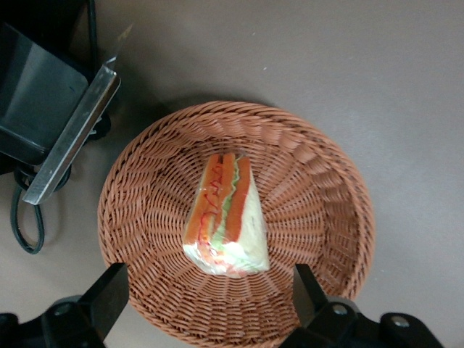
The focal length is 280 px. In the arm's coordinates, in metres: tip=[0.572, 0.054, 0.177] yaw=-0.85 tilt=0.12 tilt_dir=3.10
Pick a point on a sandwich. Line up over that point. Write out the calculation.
Sandwich: pixel (226, 217)
Going straight down, the gripper lands at: (223, 229)
Error right in the image ≈ 0.001 m
Error up in the image ≈ 0.004 m
Image right, in the arm's axes = (cos(yaw), sin(yaw)) = (cos(-0.85), sin(-0.85)) = (0.660, -0.751)
Image up, in the arm's axes = (-sin(yaw), cos(yaw)) = (0.751, 0.660)
Move = error right × image right + error up × image up = 0.001 × (0.660, -0.751) + 0.004 × (0.751, 0.660) = (0.004, 0.002) m
Target = tip + move = (0.572, 0.054) + (0.004, 0.002) = (0.576, 0.056) m
Length of the move = √(0.004² + 0.002²) = 0.004 m
Lined up to begin with (within 0.02 m)? 0.004 < 0.02, so yes
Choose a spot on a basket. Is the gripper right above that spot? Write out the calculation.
Basket: pixel (318, 182)
Going straight down, the gripper lands at: (223, 229)
Error right in the image ≈ 0.093 m
Error up in the image ≈ 0.009 m
Image right, in the arm's axes = (cos(yaw), sin(yaw)) = (cos(-0.85), sin(-0.85)) = (0.660, -0.751)
Image up, in the arm's axes = (-sin(yaw), cos(yaw)) = (0.751, 0.660)
Move = error right × image right + error up × image up = 0.093 × (0.660, -0.751) + 0.009 × (0.751, 0.660) = (0.068, -0.064) m
Target = tip + move = (0.572, 0.054) + (0.068, -0.064) = (0.640, -0.010) m
Length of the move = √(0.068² + (-0.064)²) = 0.093 m
Lined up (within 0.02 m)? 0.093 ≥ 0.02, so no
